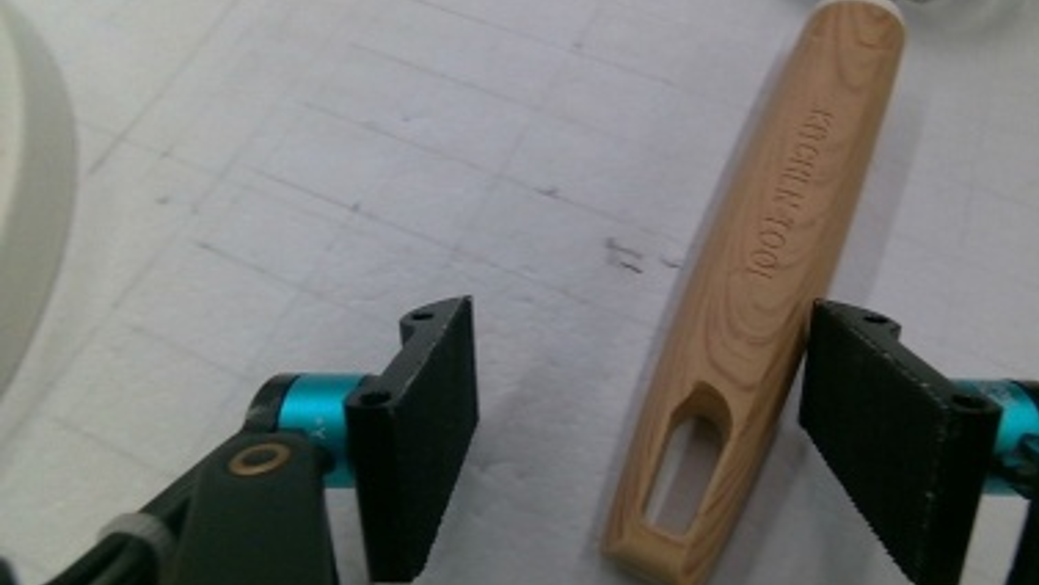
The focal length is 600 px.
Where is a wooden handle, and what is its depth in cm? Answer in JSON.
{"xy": [764, 266], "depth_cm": 9.1}
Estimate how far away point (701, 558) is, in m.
0.09
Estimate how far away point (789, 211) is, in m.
0.10
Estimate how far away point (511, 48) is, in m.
0.14
